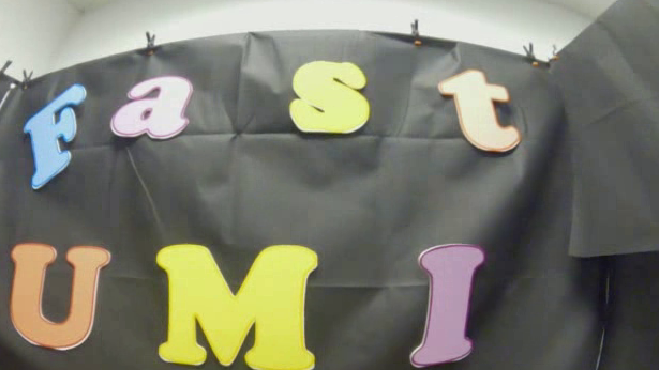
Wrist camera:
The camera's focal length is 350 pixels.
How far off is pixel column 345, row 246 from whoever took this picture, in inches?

28.2 in

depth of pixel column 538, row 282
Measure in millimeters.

684 mm

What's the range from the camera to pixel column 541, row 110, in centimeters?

89.4 cm

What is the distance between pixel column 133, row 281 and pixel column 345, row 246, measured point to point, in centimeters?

48.3 cm

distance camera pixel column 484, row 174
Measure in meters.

0.802 m

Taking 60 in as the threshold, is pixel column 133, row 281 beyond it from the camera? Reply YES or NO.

NO

